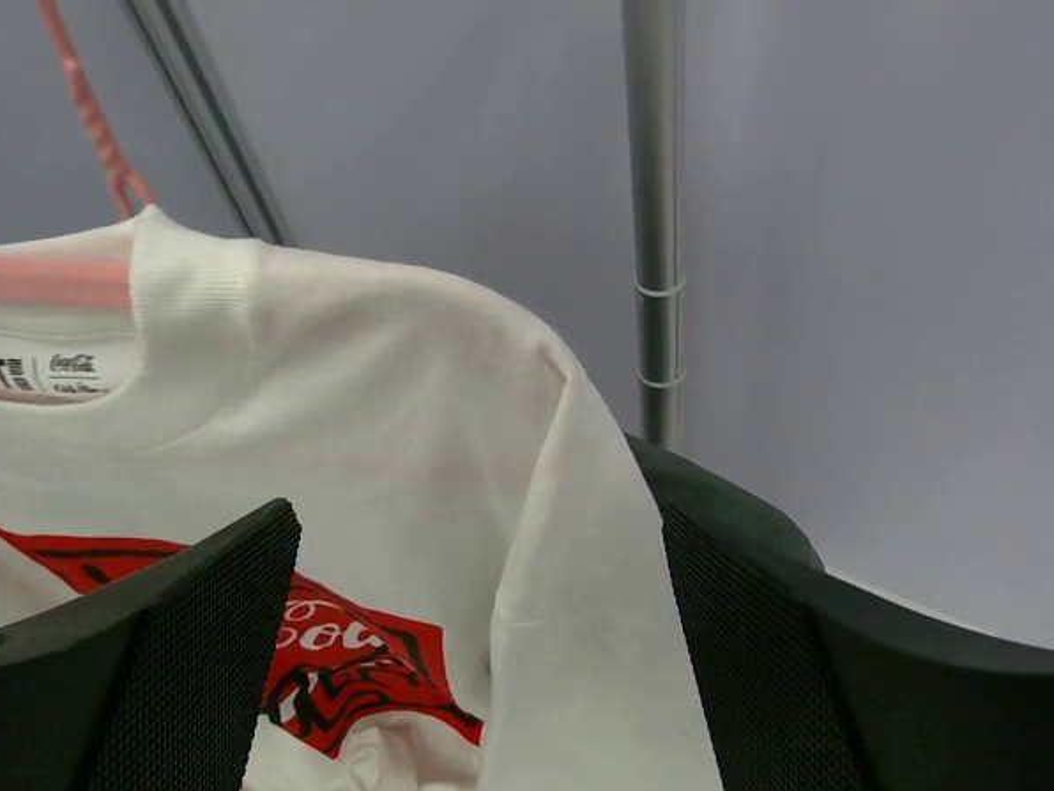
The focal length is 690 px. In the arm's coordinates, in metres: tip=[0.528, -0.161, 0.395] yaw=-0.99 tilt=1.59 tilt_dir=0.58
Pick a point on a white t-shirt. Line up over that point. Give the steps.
White t-shirt: pixel (478, 512)
Going straight down, the gripper lands at: (552, 742)
Error right in the picture ≈ -0.007 m
Error up in the picture ≈ 0.025 m
Picture right, in the arm's axes = (cos(yaw), sin(yaw)) = (cos(-0.99), sin(-0.99)) = (0.549, -0.836)
Picture up, in the arm's axes = (-sin(yaw), cos(yaw)) = (0.836, 0.549)
Move = error right · picture right + error up · picture up = -0.007 · (0.549, -0.836) + 0.025 · (0.836, 0.549) = (0.017, 0.020) m
Target = tip + move = (0.528, -0.161) + (0.017, 0.020) = (0.545, -0.141) m
Length of the move = √(0.017² + 0.020²) = 0.026 m
Lined up already (within 0.02 m)? 0.026 ≥ 0.02, so no
